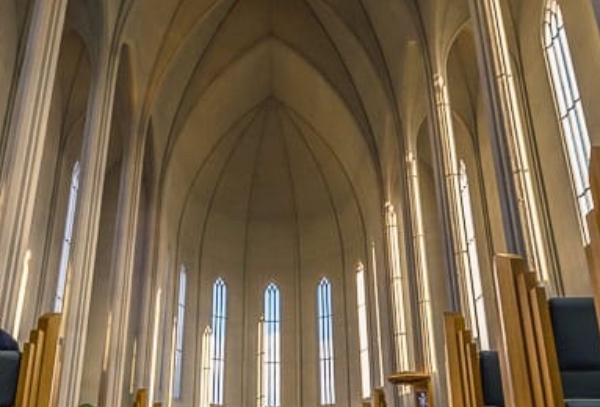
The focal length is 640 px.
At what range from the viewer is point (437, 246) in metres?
16.3

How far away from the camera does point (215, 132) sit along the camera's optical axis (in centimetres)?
1863

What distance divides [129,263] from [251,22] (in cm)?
738

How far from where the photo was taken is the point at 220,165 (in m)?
19.9

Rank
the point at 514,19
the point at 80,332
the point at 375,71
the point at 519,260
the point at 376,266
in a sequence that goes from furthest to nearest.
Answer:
1. the point at 376,266
2. the point at 375,71
3. the point at 514,19
4. the point at 80,332
5. the point at 519,260

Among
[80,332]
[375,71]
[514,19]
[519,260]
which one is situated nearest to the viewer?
[519,260]

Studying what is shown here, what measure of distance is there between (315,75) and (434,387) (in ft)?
29.9

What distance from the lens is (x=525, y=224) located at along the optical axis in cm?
805

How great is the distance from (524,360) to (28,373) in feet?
7.96

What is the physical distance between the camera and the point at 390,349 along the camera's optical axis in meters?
14.6

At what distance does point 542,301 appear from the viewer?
100 inches

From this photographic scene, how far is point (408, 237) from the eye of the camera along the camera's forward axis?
12953 millimetres

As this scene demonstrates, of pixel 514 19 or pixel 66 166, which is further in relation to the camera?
pixel 66 166

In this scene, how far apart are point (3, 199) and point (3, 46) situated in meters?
5.18

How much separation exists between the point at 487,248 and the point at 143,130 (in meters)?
7.77

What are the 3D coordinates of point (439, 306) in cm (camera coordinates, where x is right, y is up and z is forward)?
(338, -251, 1551)

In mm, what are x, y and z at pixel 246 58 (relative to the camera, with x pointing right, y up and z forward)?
(-1429, 3839, 17070)

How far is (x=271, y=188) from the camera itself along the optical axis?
68.9 ft

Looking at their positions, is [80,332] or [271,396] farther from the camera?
[271,396]

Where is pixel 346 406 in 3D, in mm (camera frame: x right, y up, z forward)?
(1316, -5728, 17769)

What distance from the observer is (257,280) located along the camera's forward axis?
66.9 ft

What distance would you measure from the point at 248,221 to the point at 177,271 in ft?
11.4

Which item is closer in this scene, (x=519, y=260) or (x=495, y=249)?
(x=519, y=260)
